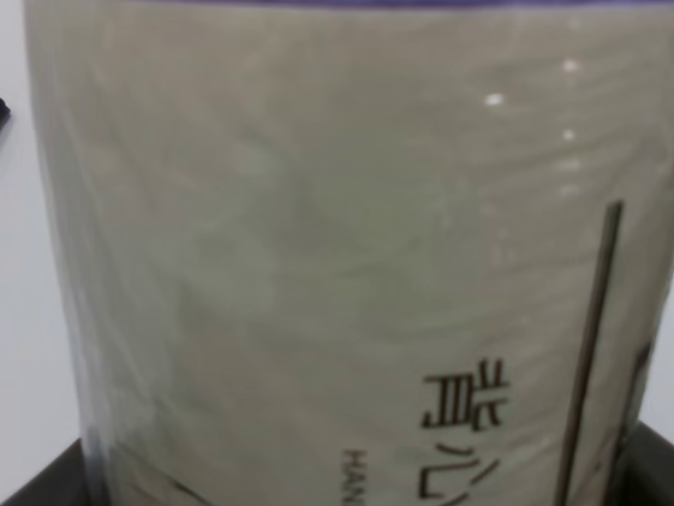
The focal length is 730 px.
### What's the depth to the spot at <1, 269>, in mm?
406 millimeters

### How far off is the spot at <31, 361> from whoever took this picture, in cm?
39.2 centimeters

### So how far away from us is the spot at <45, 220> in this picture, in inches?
16.1 inches

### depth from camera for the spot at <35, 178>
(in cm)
41.4 centimeters

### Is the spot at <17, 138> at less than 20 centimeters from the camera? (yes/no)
no

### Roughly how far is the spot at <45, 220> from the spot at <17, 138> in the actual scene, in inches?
2.1 inches

